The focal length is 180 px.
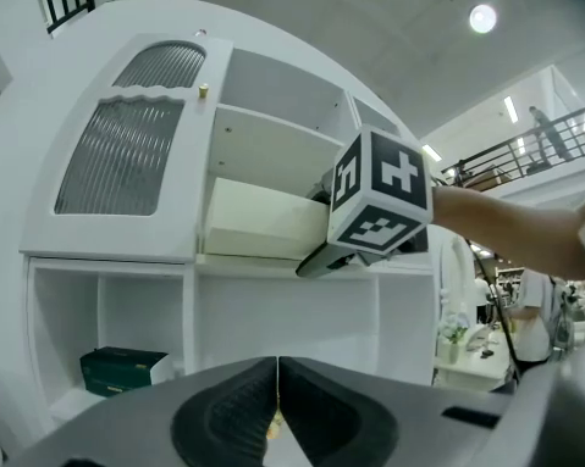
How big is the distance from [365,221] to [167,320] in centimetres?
48.1

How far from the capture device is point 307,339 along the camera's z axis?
0.532 meters

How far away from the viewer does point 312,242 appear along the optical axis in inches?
9.06

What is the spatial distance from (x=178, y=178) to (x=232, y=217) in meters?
0.139

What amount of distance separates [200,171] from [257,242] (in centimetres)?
15.5

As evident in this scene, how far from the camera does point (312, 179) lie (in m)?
0.611

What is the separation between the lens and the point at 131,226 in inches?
7.83

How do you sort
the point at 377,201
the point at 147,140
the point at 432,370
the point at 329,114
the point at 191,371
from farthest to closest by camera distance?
the point at 329,114, the point at 432,370, the point at 147,140, the point at 191,371, the point at 377,201

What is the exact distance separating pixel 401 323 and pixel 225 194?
29.24 inches

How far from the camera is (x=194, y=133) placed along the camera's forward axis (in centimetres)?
28.0

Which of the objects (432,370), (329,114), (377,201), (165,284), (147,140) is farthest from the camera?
(329,114)

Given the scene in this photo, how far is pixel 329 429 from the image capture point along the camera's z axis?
0.168ft

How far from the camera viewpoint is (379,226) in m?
0.141

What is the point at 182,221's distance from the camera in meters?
0.233

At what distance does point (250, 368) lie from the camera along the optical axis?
0.078 m

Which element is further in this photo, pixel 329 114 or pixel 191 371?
pixel 329 114

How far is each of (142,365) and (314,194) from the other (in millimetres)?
389

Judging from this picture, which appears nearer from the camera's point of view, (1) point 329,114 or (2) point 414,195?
(2) point 414,195

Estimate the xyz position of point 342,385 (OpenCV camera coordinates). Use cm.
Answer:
(2.3, 6.2, 6.0)

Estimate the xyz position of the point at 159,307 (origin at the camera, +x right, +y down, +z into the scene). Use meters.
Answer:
(-0.330, 0.177, 0.363)

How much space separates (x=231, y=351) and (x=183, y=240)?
375mm

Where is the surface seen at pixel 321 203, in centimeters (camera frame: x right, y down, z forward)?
(4.2, -4.4, 26.6)

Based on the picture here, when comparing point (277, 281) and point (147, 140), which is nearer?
point (147, 140)
